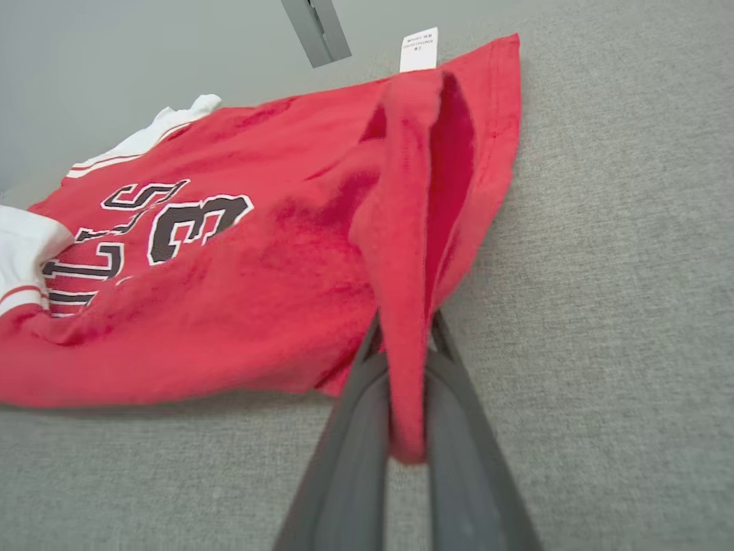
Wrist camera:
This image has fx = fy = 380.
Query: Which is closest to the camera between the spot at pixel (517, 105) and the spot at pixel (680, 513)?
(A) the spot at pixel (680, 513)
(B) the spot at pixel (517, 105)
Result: (A) the spot at pixel (680, 513)
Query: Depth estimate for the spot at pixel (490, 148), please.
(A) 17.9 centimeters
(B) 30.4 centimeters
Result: (A) 17.9 centimeters
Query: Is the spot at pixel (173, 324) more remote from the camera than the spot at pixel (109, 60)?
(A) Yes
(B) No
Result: (B) No
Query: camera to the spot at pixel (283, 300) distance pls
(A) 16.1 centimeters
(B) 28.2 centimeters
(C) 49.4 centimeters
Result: (A) 16.1 centimeters
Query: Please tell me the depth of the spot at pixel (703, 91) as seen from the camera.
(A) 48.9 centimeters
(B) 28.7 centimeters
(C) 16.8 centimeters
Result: (C) 16.8 centimeters
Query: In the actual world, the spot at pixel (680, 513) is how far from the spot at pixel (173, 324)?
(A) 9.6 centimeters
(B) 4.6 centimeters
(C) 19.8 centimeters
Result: (C) 19.8 centimeters
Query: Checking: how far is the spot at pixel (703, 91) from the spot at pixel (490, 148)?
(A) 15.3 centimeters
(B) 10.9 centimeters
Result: (B) 10.9 centimeters
